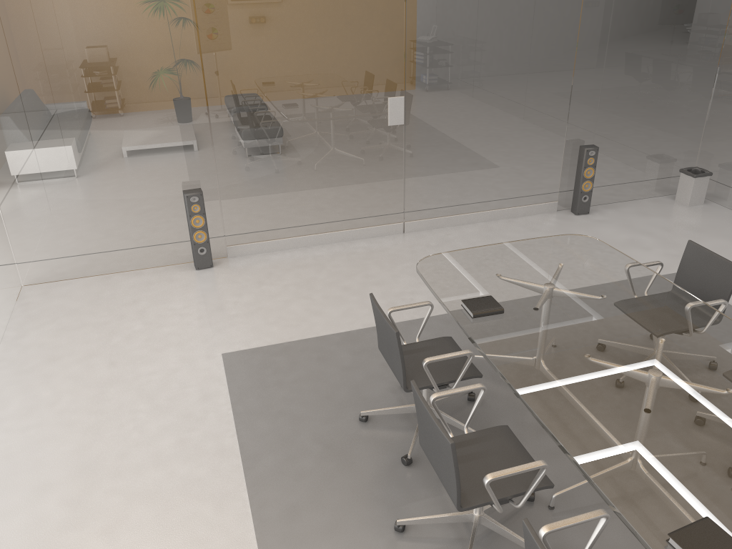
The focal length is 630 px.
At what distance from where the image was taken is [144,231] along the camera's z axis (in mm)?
5480

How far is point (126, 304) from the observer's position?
5.05 m

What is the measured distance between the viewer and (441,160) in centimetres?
601

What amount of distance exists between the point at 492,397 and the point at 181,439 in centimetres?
187

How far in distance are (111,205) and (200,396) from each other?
7.13 ft

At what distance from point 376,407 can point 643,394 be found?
5.25 ft

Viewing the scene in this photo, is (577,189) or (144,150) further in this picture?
(577,189)

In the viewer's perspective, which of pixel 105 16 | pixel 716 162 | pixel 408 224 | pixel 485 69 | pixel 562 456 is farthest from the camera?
pixel 716 162

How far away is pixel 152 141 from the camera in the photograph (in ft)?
17.0

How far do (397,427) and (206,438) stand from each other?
110 centimetres

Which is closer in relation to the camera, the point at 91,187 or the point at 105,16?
the point at 105,16

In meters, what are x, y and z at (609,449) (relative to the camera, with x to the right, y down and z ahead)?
(0.95, 0.68, 2.47)

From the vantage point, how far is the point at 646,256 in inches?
223

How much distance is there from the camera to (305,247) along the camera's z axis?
19.6 feet

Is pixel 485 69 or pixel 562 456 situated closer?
pixel 562 456

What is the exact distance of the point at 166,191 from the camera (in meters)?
5.39

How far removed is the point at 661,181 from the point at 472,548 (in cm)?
542

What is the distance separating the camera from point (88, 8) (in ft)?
15.2

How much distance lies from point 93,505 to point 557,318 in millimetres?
2576

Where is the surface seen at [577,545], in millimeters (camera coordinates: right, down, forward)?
(977, 1255, 2932)

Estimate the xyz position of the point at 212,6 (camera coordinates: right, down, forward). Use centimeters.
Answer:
(-118, -206, 487)

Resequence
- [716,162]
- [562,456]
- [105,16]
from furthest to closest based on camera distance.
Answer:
[716,162]
[105,16]
[562,456]

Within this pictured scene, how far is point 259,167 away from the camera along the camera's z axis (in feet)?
18.1
